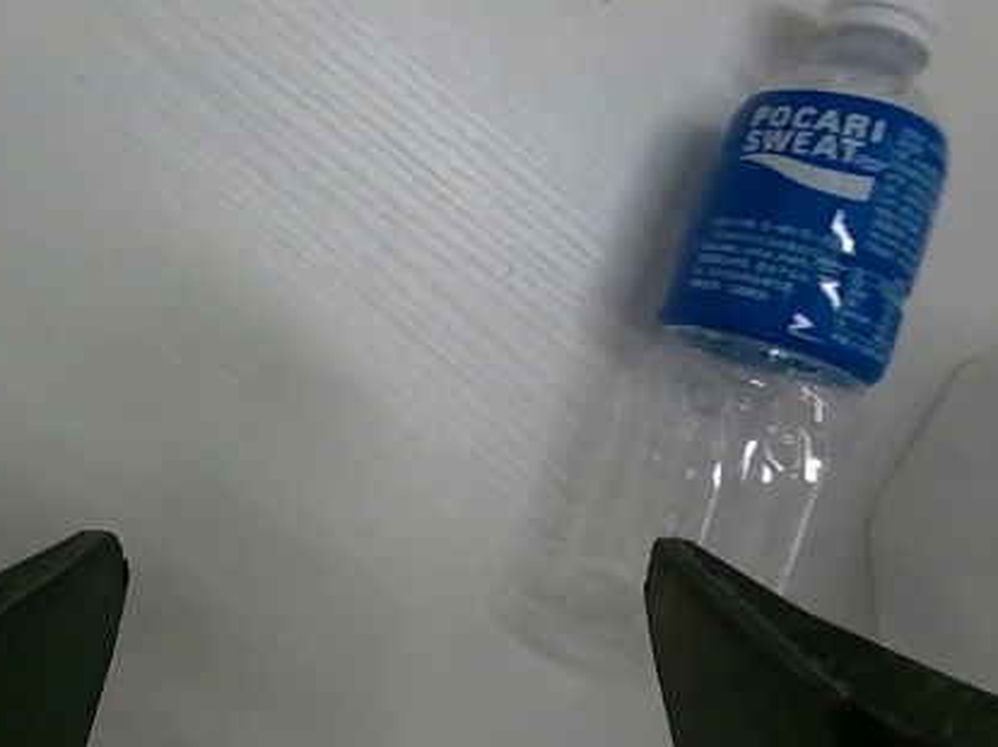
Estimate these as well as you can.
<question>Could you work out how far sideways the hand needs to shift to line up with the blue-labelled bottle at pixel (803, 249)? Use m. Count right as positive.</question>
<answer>+0.104</answer>
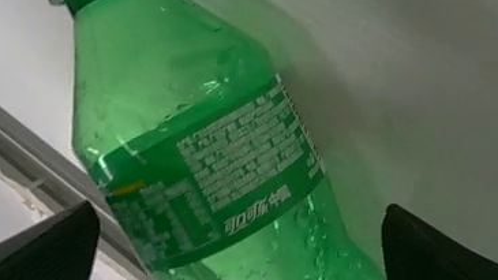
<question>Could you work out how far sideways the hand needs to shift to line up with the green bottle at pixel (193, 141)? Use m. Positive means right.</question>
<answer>-0.010</answer>
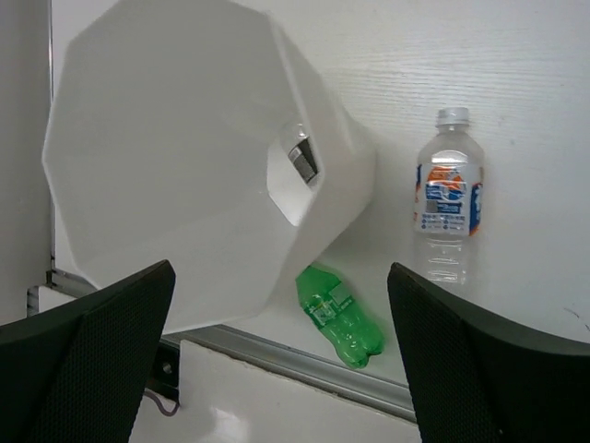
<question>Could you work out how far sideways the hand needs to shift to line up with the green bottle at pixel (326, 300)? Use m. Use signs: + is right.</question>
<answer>+0.044</answer>
